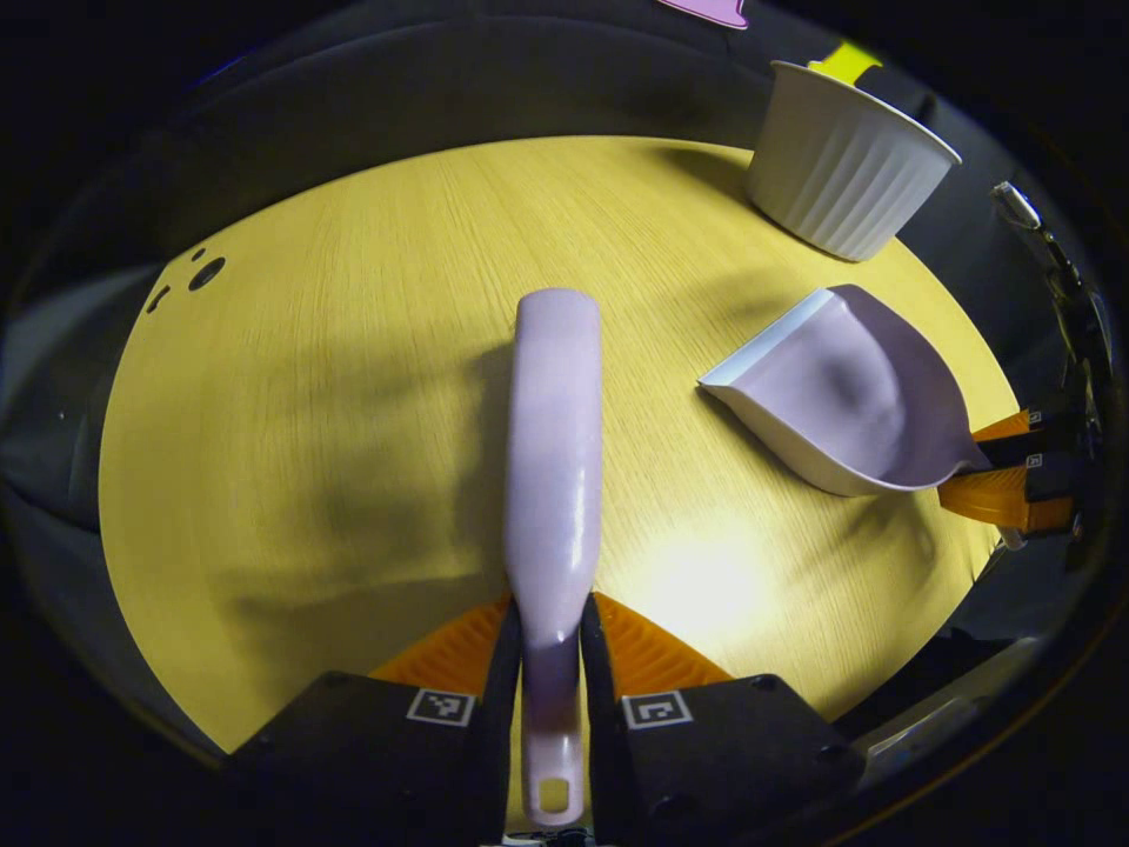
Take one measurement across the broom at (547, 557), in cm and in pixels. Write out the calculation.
True size ≈ 3.2 cm
Endpoints: (505, 557), (597, 559)
Apparent size = √((597 − 505)² + (559 − 557)²) = 92 px
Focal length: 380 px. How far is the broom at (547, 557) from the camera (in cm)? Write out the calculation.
Depth = focal length × true size / apparent size = 380 × 3.2 / 92 = 13.2 cm
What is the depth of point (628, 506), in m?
0.196
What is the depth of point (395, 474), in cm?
19.2
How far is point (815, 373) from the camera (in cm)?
23.3
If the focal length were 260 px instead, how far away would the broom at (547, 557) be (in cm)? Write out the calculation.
Depth = focal length × true size / apparent size = 260 × 3.2 / 92 = 9.0 cm
